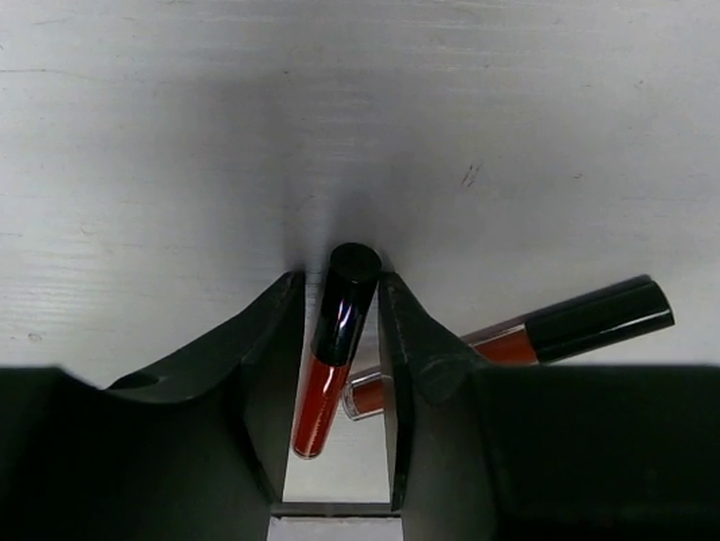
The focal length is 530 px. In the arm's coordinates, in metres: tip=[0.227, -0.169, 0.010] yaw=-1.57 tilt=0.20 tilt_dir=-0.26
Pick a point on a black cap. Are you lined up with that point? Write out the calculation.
Black cap: pixel (619, 312)
Spot straight below the gripper: (340, 281)
Error right in the image ≈ 0.079 m
Error up in the image ≈ -0.007 m
Image right, in the arm's axes = (cos(yaw), sin(yaw)) = (cos(-1.57), sin(-1.57)) = (0.001, -1.000)
Image up, in the arm's axes = (-sin(yaw), cos(yaw)) = (1.000, 0.001)
Move = error right · image right + error up · image up = 0.079 · (0.001, -1.000) + (-0.007) · (1.000, 0.001) = (-0.007, -0.079) m
Target = tip + move = (0.227, -0.169) + (-0.007, -0.079) = (0.220, -0.248) m
Length of the move = √((-0.007)² + (-0.079)²) = 0.079 m
Lined up (within 0.02 m)? 0.079 ≥ 0.02, so no
